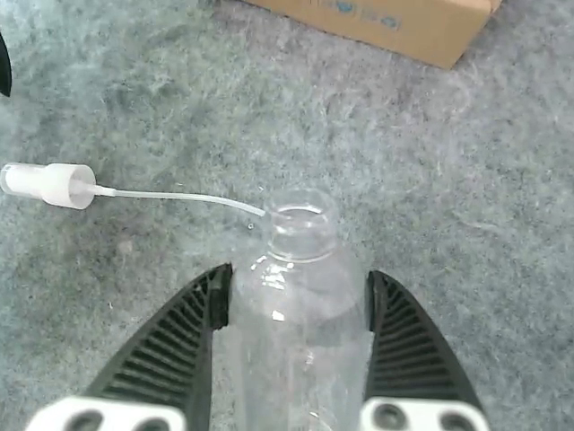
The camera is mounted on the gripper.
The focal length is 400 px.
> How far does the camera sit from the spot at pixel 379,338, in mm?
The depth is 103 millimeters.
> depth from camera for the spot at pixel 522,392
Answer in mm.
The spot at pixel 522,392 sits about 204 millimeters away.
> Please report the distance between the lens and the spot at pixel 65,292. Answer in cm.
21.8 centimeters or so.
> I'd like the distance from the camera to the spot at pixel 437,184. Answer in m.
I'd say 0.218 meters.
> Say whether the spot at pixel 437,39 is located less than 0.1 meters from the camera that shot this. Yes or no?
No
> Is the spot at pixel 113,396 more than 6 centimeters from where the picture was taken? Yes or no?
Yes
